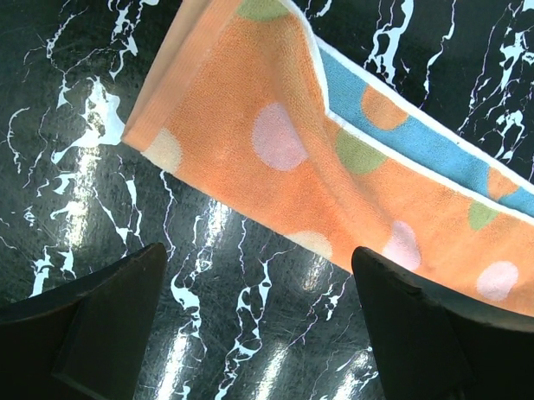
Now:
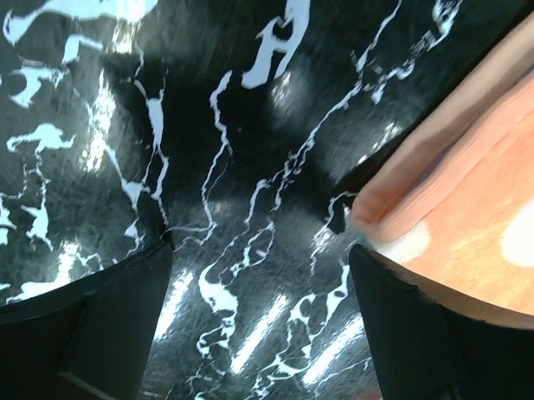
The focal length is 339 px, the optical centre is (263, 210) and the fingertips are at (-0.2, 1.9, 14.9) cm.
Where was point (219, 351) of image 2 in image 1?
[193, 341]
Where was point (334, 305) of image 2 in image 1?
[265, 293]
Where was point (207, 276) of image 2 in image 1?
[175, 283]
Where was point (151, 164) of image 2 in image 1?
[131, 215]
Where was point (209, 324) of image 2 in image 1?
[183, 319]
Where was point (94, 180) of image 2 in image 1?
[99, 231]
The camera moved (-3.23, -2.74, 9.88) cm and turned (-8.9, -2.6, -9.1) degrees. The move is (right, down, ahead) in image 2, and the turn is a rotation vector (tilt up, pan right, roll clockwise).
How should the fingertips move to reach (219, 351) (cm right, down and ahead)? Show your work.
Same point in image 1: (193, 341)
Lens distortion: small
With the camera's turn undone = (193, 341) rotated by (8.9, 2.6, 9.1) degrees = (197, 272)
Parallax in y = 272 - 351 = -79 px
Pixels from centre = 272 - 210 = 62 px
Depth = (focal length * move down - pixels from centre * move ahead) / parallax = (339 * (-2.74) - 62 * 9.88) / (-79) = (-928.86 - 612.56) / (-79) = -1541.42 / (-79) = 19.5 cm
Right of the camera = (x - centre x) * depth / focal length = (219 - 263) * 19.5 / 339 = -2.5 cm
Down from the camera = (y - centre y) * depth / focal length = (351 - 210) * 19.5 / 339 = 8.1 cm
From the fingertips = (right, down, depth) - fingertips = (-2.5, 8.1, 19.5) - (-0.2, 1.9, 14.9) = (-2.3, 6.2, 4.6) cm
Would closing now pinch that exact spot? no
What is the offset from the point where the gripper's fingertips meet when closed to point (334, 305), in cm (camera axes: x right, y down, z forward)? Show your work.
Same point in image 1: (265, 293)
Lens distortion: small
With the camera's turn undone = (265, 293) rotated by (8.9, 2.6, 9.1) degrees = (271, 240)
Parallax in y = 240 - 305 = -65 px
Pixels from centre = 240 - 210 = 30 px
Depth = (focal length * move down - pixels from centre * move ahead) / parallax = (339 * (-2.74) - 30 * 9.88) / (-65) = (-928.86 - 296.4) / (-65) = -1225.26 / (-65) = 18.9 cm
Right of the camera = (x - centre x) * depth / focal length = (334 - 263) * 18.9 / 339 = 4.0 cm
Down from the camera = (y - centre y) * depth / focal length = (305 - 210) * 18.9 / 339 = 5.3 cm
From the fingertips = (right, down, depth) - fingertips = (4.0, 5.3, 18.9) - (-0.2, 1.9, 14.9) = (4.2, 3.4, 4.0) cm
Would closing now pinch that exact spot? no
